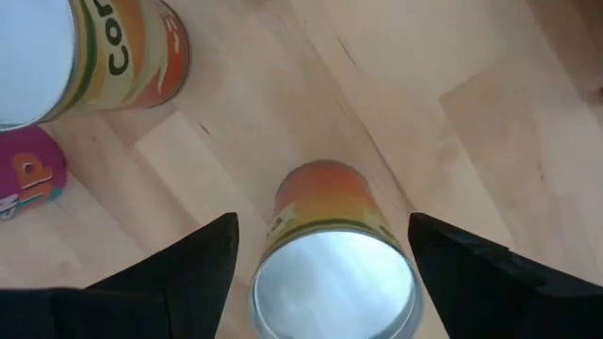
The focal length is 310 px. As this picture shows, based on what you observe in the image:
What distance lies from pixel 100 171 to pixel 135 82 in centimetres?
10.9

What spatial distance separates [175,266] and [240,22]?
159mm

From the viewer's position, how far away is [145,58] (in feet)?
0.44

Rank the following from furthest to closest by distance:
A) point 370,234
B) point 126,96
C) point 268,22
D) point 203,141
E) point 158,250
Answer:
point 158,250, point 203,141, point 268,22, point 126,96, point 370,234

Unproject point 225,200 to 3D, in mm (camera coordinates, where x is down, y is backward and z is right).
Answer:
(20, -214, -51)

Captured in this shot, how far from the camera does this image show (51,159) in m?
0.20

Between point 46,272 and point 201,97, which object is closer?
point 201,97

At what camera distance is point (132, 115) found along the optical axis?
0.20 m

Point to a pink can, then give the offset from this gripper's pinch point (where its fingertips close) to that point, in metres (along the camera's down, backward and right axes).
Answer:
(28, 174), offset (-0.016, -0.074, -0.174)

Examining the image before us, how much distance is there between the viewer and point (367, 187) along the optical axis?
7.80 inches

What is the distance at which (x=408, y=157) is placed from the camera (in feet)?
0.67

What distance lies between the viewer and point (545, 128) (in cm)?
19.7

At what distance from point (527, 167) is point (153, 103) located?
0.794 feet

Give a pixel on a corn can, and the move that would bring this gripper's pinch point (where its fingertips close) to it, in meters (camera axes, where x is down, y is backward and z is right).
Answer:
(84, 47), offset (-0.059, 0.011, -0.080)

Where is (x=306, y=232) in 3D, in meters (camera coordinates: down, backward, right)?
(0.023, -0.113, 0.003)

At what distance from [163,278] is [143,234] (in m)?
0.18

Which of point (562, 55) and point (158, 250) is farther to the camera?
point (158, 250)

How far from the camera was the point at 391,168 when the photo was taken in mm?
206

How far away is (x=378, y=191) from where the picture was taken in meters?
0.21
